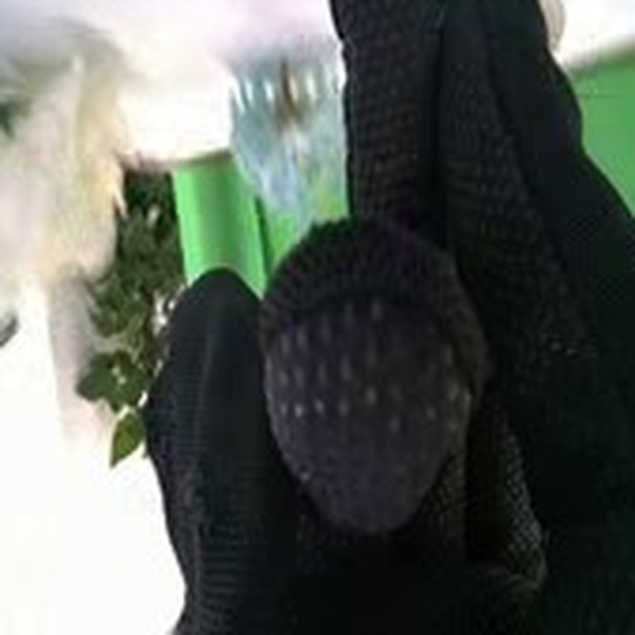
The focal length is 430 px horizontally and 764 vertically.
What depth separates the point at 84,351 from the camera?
2685mm

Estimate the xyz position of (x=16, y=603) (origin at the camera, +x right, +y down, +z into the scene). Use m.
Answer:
(-1.849, 0.998, 2.797)

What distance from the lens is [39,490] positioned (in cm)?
270.0

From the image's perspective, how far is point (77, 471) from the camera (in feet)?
8.777

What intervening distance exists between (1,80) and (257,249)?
117.9 cm

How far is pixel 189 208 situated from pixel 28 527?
2163 mm

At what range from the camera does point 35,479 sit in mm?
2696

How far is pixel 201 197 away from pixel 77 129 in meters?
1.195

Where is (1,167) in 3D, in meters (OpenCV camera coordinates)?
(-0.096, -0.026, 0.141)

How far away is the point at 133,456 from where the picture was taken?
281.8 cm

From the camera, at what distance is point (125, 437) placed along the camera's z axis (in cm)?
279.4

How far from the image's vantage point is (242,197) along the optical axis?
52.84 inches

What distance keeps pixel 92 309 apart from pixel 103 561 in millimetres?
881

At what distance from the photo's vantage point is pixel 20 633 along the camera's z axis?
2.810 metres

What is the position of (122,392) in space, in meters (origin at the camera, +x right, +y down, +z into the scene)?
(-1.212, 0.267, 2.782)

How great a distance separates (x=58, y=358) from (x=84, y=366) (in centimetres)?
13.4

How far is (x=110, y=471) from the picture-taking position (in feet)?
9.043
